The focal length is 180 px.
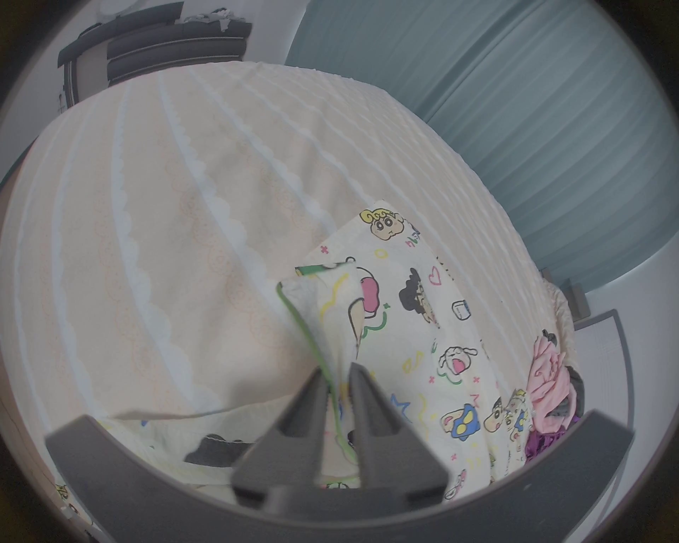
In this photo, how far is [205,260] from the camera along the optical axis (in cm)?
10.9

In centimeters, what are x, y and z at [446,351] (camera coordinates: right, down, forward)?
(11.2, 8.3, 16.5)

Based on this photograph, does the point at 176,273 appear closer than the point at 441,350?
Yes

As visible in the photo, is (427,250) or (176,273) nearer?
(176,273)

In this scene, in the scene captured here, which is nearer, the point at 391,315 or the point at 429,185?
the point at 391,315

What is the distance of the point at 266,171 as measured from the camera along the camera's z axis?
16.0cm

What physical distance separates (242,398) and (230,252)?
0.315ft

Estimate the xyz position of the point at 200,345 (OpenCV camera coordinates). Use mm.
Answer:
(-83, 44, 89)

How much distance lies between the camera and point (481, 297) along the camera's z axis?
24.1cm

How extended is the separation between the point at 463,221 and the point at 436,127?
109.3cm

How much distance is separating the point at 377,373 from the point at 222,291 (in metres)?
0.12

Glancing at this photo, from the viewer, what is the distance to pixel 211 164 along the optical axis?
13.8 centimetres

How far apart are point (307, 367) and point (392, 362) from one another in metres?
0.06

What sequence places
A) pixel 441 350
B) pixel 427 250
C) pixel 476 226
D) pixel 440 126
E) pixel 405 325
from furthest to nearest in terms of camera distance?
pixel 440 126 > pixel 476 226 > pixel 427 250 > pixel 441 350 > pixel 405 325

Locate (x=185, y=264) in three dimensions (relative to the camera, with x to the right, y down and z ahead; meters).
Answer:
(-0.103, -0.005, 0.102)

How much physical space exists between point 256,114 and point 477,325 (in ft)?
1.40

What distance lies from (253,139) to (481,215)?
0.55 m

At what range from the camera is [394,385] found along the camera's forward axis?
0.405ft

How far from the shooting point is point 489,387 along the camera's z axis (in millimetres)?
147

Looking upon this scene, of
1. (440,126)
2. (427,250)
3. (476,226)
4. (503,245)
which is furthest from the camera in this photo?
(440,126)

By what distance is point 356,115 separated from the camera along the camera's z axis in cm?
33.4

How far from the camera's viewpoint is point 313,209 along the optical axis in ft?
0.54

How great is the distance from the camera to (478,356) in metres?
0.16
